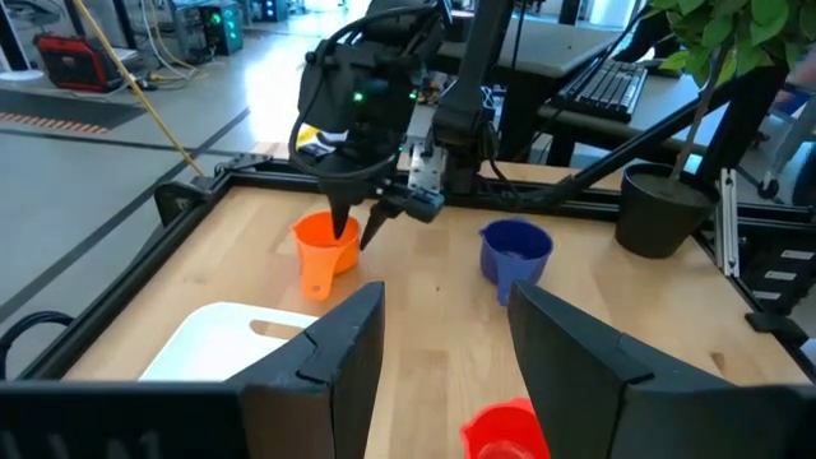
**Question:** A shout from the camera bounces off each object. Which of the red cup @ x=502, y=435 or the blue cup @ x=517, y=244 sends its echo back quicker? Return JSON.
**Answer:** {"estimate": "the red cup"}

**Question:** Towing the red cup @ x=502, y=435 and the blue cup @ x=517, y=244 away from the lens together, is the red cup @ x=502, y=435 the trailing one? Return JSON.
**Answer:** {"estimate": "yes"}

